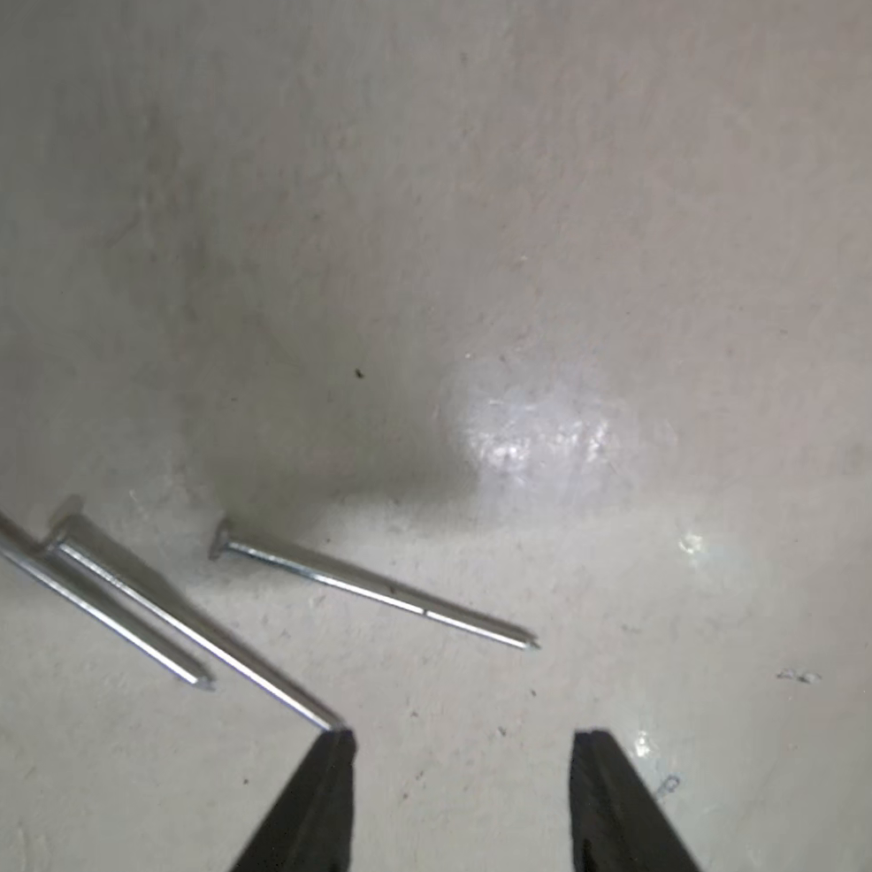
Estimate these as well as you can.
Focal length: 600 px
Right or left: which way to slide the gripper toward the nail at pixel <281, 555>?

Left

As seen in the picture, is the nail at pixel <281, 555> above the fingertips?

Yes

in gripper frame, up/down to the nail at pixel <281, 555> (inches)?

Up 0.7 inches

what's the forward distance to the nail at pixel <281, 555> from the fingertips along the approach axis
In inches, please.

1.1 inches

